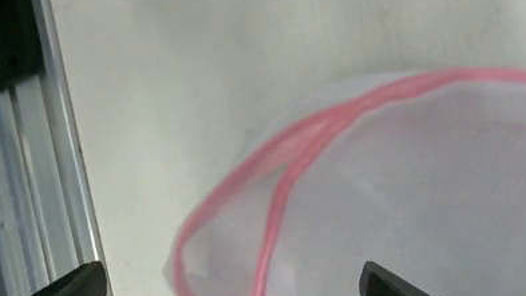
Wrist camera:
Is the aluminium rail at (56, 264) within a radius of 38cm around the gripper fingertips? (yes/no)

Yes.

